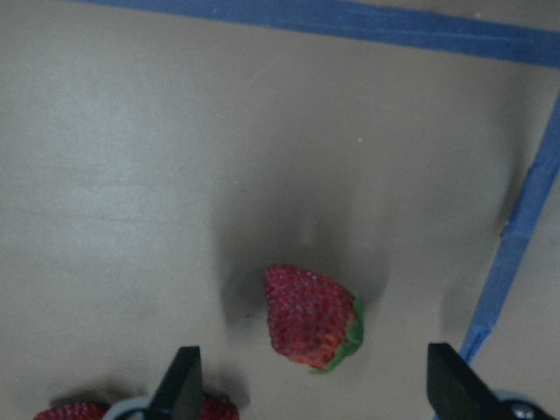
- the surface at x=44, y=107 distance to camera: 13.0 centimetres
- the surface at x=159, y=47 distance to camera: 12.3 centimetres
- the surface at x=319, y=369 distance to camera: 13.4 centimetres
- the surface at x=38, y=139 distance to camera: 13.4 centimetres
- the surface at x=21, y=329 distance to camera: 16.3 centimetres
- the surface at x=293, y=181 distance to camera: 13.9 centimetres
